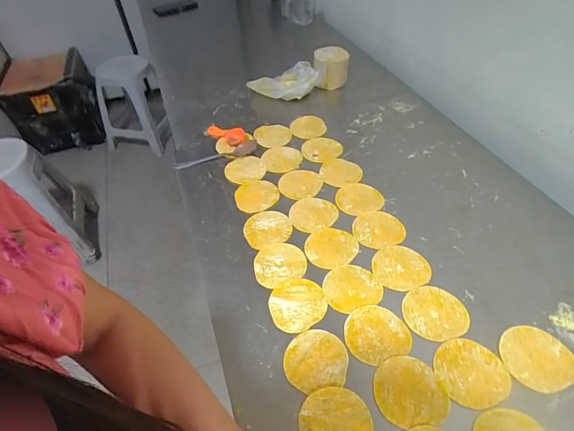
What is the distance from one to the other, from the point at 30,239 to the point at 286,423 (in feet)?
1.093

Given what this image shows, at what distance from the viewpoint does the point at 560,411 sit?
1.357 ft

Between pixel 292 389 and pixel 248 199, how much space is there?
0.350 m

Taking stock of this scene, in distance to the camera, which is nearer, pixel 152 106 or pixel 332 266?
pixel 332 266

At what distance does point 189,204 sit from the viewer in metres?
0.689

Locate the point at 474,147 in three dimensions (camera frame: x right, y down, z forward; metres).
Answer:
(0.367, -0.134, 0.716)

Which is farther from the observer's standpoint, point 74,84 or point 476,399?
point 74,84

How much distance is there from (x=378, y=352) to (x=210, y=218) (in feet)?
1.186

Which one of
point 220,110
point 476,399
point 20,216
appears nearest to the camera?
point 20,216

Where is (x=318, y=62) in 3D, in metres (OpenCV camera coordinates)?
(0.078, -0.377, 0.902)

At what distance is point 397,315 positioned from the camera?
504 mm

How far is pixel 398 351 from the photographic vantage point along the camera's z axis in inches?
18.50

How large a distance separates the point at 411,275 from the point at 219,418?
0.337 m

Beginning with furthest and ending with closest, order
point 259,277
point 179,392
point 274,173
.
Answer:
1. point 274,173
2. point 259,277
3. point 179,392

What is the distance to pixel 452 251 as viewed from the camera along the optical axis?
0.581 m

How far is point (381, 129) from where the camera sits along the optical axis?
79.5cm

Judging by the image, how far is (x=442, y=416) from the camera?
416 mm

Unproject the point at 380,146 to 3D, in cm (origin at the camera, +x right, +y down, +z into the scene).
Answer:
(19.4, -14.5, 76.3)

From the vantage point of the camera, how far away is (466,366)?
45.3 centimetres

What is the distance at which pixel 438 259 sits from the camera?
0.568 metres

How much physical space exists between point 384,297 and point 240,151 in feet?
1.398

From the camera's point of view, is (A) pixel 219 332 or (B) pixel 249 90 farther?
(B) pixel 249 90

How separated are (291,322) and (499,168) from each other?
48.2 cm
